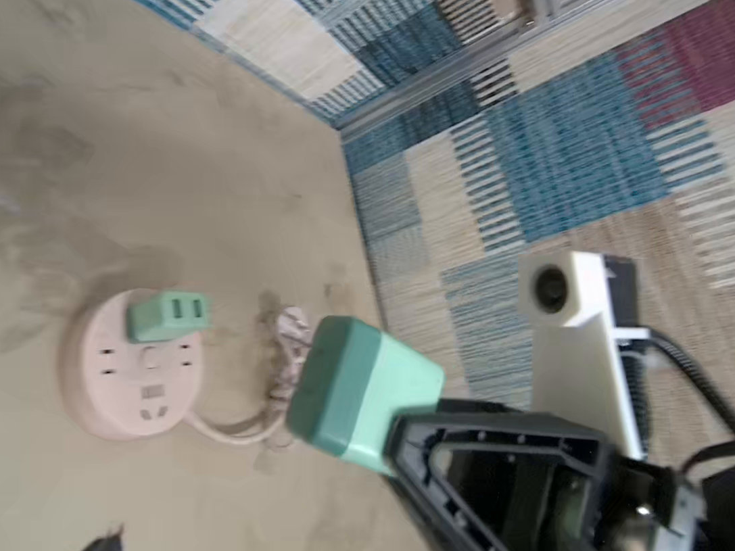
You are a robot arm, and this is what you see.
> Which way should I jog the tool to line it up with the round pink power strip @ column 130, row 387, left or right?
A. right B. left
B
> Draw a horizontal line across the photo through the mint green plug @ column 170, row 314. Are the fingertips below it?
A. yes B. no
A
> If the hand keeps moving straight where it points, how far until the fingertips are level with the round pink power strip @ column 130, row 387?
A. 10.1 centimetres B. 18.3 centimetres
B
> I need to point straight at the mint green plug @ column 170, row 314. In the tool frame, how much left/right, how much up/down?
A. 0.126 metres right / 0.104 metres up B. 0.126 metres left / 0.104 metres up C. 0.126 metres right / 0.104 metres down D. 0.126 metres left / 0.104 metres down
D
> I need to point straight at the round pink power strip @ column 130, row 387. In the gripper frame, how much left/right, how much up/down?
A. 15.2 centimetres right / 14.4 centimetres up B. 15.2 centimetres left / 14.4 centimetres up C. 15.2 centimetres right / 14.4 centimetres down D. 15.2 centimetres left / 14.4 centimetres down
D
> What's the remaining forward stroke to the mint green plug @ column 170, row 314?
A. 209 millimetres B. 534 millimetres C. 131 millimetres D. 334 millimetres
A
